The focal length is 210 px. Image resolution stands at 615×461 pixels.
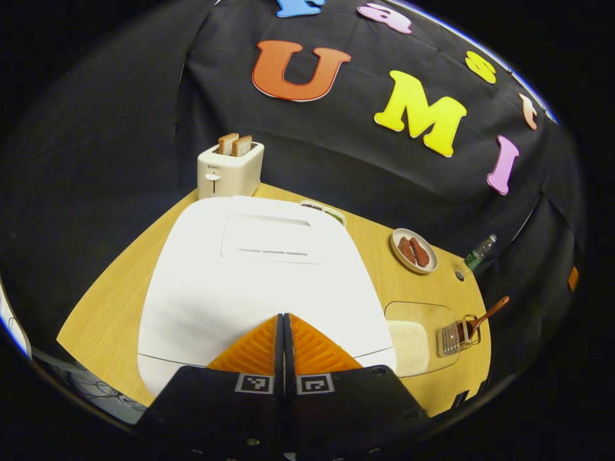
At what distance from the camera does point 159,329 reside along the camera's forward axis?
4.32 inches

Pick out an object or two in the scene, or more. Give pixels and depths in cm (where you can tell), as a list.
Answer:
- spoon (486, 314)
- white toaster (229, 169): 38.8 cm
- white rice cooker (259, 276): 18.1 cm

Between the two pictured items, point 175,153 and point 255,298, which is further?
point 175,153

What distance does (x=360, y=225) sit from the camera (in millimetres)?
637

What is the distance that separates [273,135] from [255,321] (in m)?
0.662

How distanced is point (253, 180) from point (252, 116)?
0.304 metres

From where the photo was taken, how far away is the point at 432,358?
29.6cm

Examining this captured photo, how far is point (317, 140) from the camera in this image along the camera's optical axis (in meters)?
0.631

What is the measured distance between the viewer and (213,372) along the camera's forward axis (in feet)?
0.207

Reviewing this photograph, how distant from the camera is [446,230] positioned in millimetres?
761

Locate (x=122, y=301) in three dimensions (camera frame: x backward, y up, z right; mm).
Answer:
(-225, -142, -319)

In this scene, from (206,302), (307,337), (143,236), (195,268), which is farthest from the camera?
(143,236)

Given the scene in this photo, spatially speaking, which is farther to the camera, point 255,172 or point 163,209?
point 163,209

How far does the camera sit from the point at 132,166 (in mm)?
472

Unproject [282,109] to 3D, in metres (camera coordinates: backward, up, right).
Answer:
(-0.571, 0.461, -0.073)

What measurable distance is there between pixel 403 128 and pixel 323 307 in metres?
0.712

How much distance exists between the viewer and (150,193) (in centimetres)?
60.5

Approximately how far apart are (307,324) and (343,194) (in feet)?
2.173
